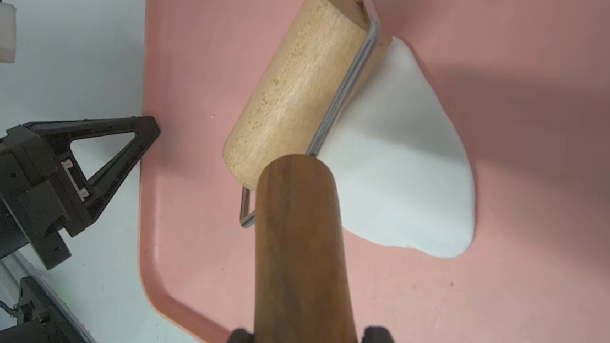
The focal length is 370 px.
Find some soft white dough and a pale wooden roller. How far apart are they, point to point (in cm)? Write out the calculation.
Soft white dough: at (394, 153), depth ≈ 17.7 cm
Pale wooden roller: at (287, 105), depth ≈ 16.7 cm
Offset in the image plane ≈ 5.5 cm
Depth offset = 17.7 - 16.7 = 1.0 cm
Total distance = sqrt(offset in the image plane^2 + depth offset^2) = sqrt(5.5^2 + 1.0^2) = 5.6 cm
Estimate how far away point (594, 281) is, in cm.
13.6
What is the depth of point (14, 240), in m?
0.225
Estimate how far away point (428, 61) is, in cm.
16.9
